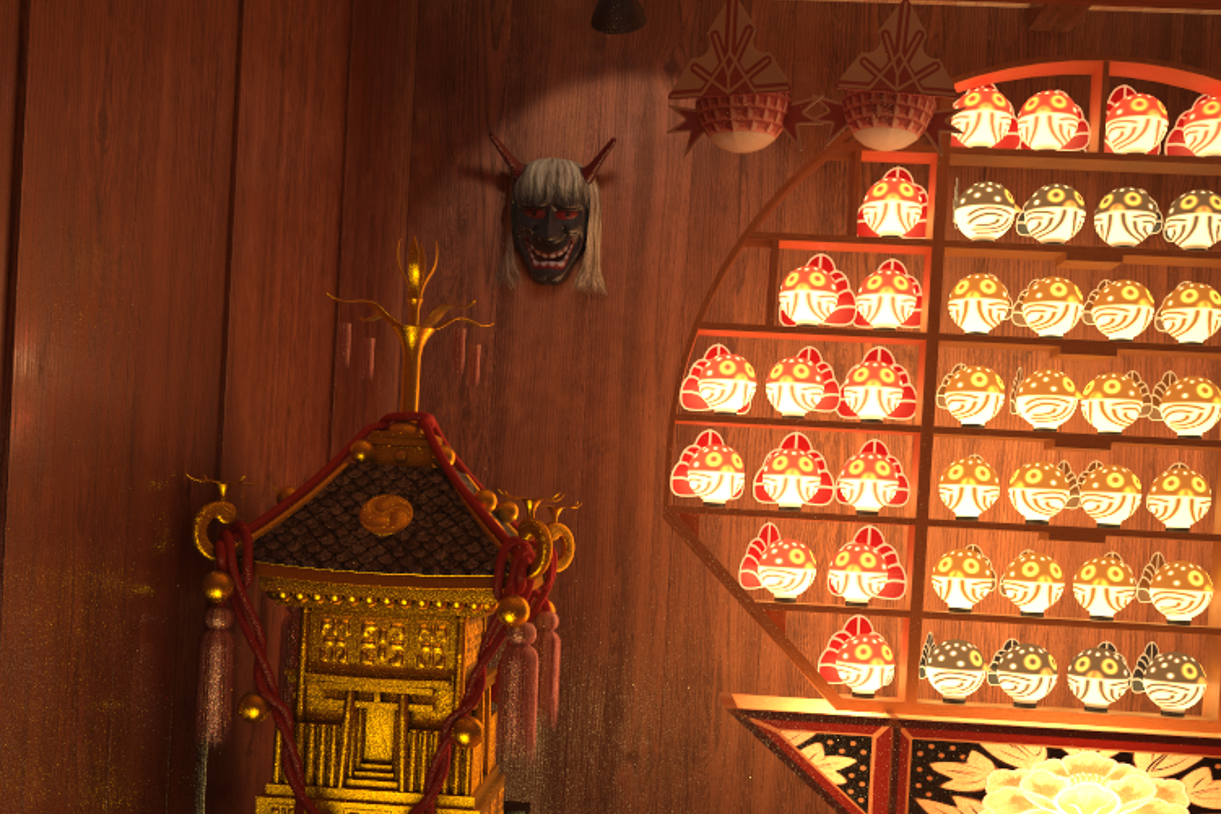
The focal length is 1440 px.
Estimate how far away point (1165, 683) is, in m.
3.365
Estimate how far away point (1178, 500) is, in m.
3.357
